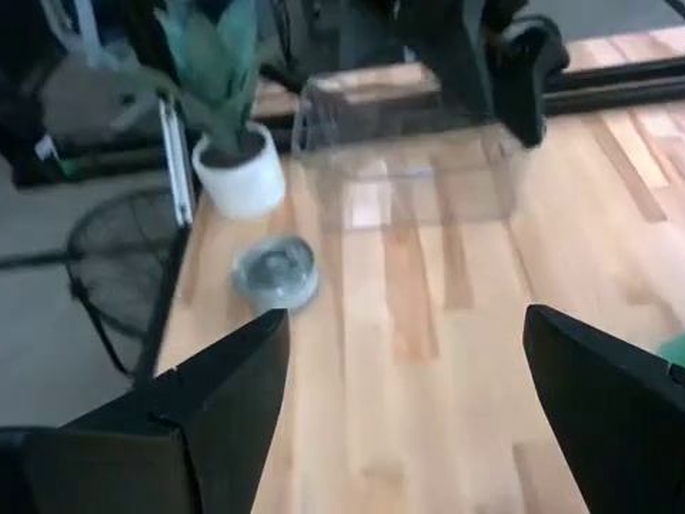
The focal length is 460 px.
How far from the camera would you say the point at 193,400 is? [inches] 2.6 in.
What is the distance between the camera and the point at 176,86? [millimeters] 444 mm.
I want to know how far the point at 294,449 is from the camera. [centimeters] 38.8 cm.
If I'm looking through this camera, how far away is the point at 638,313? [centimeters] 40.9 cm.
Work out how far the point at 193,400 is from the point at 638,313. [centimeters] 45.2 cm.
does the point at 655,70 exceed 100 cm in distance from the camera No.
